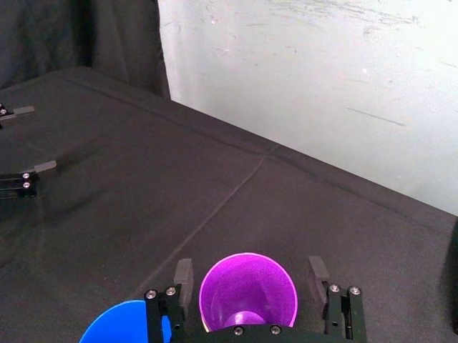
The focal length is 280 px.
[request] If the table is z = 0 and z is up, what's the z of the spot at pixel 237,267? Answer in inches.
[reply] ~3.4 in
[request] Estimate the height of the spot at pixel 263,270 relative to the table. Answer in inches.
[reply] ~3.4 in
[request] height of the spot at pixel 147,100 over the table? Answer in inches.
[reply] ~0.0 in
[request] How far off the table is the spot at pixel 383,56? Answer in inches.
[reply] ~2.9 in
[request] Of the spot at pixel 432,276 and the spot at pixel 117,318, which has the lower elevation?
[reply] The spot at pixel 432,276
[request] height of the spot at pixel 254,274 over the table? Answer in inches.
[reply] ~3.1 in
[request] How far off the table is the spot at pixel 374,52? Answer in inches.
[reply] ~3.1 in
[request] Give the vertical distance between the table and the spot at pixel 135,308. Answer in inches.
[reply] ~3.1 in
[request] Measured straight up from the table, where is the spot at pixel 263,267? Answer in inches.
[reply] ~3.6 in
